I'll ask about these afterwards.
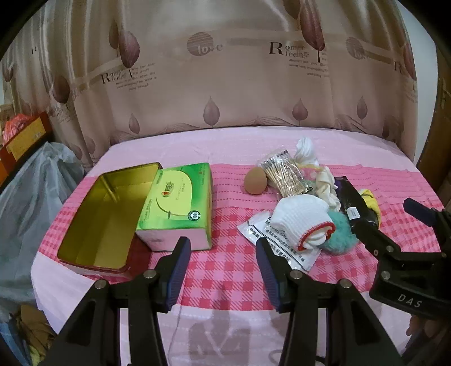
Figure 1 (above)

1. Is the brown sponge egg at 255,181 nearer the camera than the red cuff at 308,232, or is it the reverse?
red cuff
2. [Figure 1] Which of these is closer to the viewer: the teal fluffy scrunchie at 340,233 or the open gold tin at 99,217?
teal fluffy scrunchie
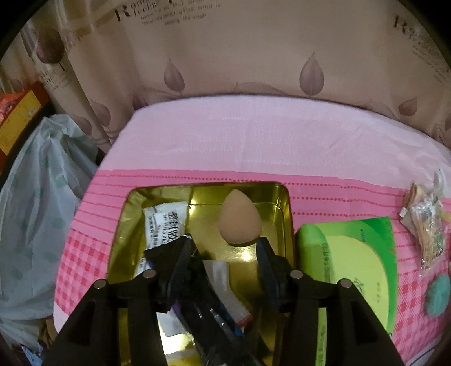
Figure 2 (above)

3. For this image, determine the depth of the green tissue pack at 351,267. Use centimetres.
8.9
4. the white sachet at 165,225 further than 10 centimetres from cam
yep
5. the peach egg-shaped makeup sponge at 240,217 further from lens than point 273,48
nope
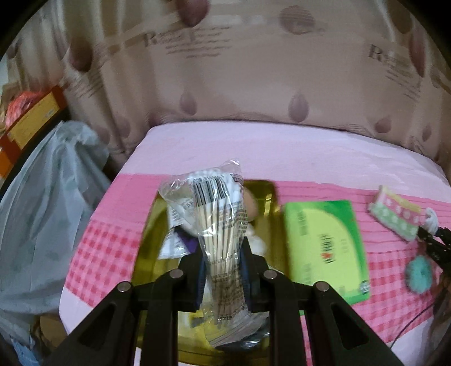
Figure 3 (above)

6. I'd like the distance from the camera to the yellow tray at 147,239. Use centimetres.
20.6
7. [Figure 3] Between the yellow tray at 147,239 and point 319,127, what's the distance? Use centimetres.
46.5
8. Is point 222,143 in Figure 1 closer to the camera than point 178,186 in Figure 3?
nope
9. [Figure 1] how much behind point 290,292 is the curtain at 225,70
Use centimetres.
33.3
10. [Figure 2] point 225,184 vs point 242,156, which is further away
point 242,156
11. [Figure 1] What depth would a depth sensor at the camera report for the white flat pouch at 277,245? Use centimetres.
21.3
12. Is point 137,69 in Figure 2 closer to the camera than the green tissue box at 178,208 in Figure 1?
nope
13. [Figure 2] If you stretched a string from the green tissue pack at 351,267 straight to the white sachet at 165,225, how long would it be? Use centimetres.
18.2
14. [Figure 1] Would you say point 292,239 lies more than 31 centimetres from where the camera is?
nope
